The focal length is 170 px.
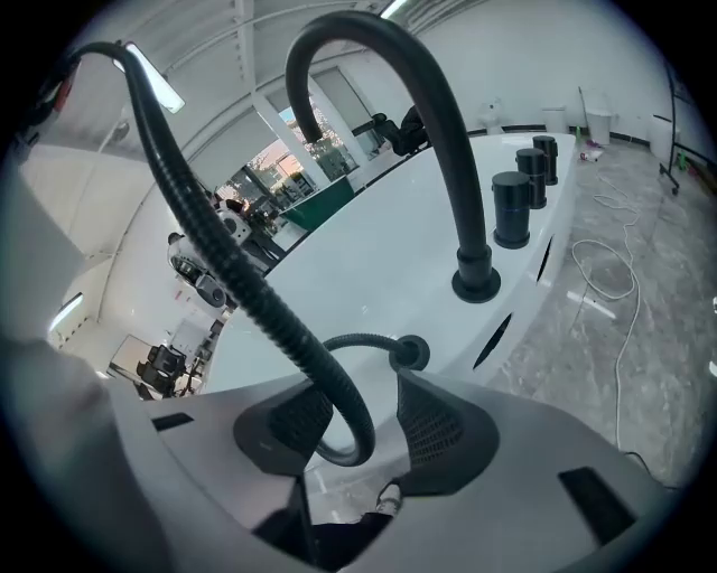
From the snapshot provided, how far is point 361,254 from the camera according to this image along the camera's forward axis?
30.08 inches

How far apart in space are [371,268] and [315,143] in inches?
129.66

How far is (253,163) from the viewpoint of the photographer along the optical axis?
223.0 centimetres

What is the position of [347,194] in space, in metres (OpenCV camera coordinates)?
(-0.247, -1.560, 2.556)

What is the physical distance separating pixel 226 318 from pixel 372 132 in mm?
4795

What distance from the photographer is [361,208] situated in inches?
29.03

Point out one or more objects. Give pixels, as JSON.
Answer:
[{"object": "cable", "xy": [578, 256]}]

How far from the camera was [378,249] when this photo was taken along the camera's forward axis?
0.769 meters

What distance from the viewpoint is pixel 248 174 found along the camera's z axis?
2277mm

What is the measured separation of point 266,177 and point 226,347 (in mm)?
3140

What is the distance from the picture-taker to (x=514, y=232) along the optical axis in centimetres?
15.6

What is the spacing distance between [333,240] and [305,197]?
9.388 feet

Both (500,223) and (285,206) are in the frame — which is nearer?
(500,223)

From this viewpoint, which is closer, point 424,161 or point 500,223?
point 500,223

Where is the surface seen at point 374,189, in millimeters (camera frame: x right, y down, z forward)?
(57, -474, 737)

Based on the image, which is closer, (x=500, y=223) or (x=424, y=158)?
(x=500, y=223)

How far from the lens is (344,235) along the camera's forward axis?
2.452ft

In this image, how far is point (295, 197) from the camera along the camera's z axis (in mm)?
2862
